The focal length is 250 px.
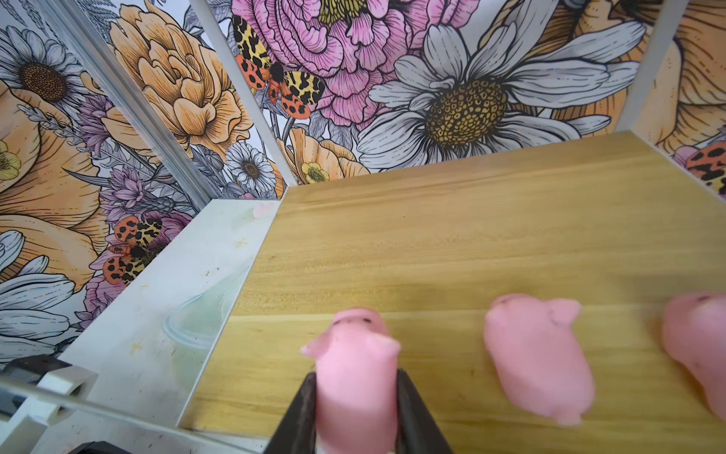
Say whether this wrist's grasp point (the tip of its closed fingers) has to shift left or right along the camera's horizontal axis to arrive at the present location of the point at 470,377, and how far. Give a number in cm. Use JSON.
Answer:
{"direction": "right", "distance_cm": 5.2}

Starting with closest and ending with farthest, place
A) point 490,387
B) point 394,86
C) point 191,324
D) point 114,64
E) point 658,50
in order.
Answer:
point 490,387, point 658,50, point 394,86, point 191,324, point 114,64

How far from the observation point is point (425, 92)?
1.134ft

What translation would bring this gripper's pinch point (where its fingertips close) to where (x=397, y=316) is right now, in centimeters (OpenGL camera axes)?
(2.4, 1.1, -4.7)

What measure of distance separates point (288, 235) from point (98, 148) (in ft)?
1.81

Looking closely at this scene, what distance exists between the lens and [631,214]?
145 mm

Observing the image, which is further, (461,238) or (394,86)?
(394,86)

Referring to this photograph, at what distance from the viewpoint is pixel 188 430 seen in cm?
13.2

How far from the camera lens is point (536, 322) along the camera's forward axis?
0.320ft

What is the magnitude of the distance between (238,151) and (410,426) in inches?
23.69

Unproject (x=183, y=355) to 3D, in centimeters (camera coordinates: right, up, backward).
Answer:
(-24.6, -15.3, -36.2)

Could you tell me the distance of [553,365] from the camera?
3.50 inches

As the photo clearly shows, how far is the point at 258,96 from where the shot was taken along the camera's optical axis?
1.452 feet

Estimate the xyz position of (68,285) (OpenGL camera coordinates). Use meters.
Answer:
(-0.535, -0.077, -0.471)

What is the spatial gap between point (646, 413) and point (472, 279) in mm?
76

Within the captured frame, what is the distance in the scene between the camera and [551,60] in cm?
28.1

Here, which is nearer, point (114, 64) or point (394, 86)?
point (394, 86)

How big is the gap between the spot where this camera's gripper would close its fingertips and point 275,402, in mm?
58

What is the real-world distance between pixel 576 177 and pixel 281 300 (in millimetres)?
215

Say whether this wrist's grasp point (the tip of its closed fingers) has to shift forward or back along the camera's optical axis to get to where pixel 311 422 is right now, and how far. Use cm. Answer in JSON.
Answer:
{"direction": "back", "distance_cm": 2.1}

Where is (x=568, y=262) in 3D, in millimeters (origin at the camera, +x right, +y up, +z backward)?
(114, -11, -136)

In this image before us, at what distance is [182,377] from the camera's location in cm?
33.9

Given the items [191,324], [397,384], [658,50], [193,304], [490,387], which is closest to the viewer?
[397,384]

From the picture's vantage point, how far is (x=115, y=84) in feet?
1.63

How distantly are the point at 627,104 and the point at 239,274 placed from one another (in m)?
0.50

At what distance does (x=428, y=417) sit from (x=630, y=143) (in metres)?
0.24

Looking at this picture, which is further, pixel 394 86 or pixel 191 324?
pixel 191 324
